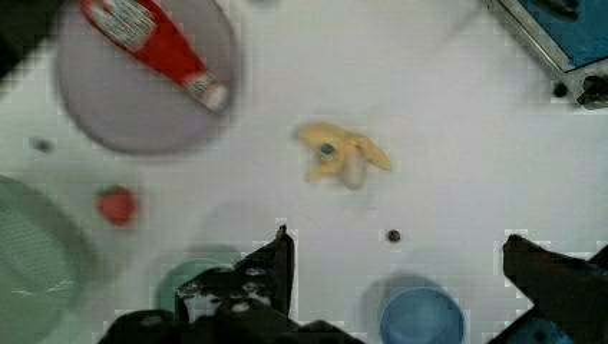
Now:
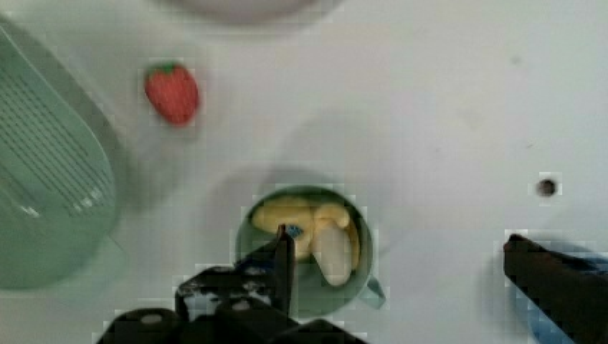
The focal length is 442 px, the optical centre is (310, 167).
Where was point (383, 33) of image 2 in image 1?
out of view
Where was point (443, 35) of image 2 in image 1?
out of view
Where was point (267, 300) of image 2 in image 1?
on the gripper
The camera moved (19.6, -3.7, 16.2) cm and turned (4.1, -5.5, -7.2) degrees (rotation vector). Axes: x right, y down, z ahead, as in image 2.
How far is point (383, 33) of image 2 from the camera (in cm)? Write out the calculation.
Match in image 1: out of view, so can't triangulate
Depth ≈ 45.4 cm
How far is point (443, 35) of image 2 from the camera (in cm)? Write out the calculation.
Match in image 1: out of view, so can't triangulate
Depth ≈ 45.6 cm
